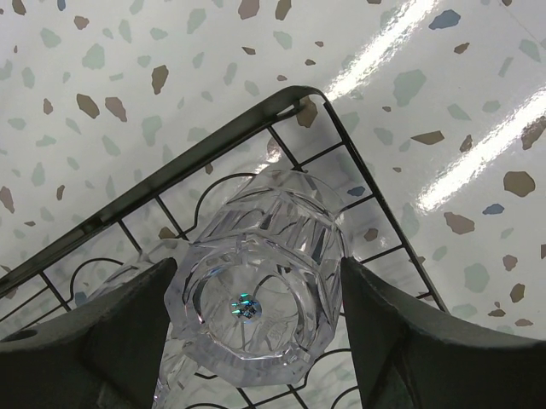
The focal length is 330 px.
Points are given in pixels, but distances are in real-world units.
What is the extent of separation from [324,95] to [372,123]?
0.035 m

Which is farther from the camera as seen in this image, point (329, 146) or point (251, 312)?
point (329, 146)

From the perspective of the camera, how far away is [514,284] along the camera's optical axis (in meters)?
0.216

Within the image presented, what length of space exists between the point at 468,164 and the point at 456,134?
0.020 metres

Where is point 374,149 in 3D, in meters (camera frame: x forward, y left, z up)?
(0.210, -0.061, 0.036)

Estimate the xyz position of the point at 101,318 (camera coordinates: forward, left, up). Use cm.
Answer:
(8.3, 4.4, -2.8)

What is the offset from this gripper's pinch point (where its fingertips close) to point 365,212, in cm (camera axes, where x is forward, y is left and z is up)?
(7.2, -6.6, 2.1)

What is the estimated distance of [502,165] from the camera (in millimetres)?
199

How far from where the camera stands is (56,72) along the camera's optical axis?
0.772ft

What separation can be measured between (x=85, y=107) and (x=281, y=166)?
149 mm

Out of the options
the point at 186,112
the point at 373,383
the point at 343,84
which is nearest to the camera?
the point at 373,383

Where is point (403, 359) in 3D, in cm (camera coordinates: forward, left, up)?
(7.8, -3.0, -3.6)

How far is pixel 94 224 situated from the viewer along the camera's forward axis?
196 mm

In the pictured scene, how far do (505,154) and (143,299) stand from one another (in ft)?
0.687

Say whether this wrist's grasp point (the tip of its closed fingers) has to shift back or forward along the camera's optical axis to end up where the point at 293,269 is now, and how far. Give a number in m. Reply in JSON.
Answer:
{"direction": "back", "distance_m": 0.027}

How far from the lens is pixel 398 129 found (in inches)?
8.03

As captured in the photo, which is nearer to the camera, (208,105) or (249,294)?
(249,294)

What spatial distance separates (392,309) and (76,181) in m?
0.257

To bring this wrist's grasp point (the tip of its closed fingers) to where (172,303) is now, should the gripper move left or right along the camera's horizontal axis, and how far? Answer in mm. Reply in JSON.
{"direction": "left", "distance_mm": 33}

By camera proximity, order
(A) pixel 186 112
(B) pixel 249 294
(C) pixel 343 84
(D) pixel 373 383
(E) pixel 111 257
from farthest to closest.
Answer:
1. (E) pixel 111 257
2. (A) pixel 186 112
3. (C) pixel 343 84
4. (B) pixel 249 294
5. (D) pixel 373 383

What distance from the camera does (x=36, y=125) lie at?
0.250m

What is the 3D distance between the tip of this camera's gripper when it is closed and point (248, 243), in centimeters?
2.8

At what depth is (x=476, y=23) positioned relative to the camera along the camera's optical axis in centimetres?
18.2

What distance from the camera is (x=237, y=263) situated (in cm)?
12.4

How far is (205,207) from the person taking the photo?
9.40 inches

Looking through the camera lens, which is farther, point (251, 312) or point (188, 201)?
point (188, 201)

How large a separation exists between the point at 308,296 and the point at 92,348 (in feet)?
0.234
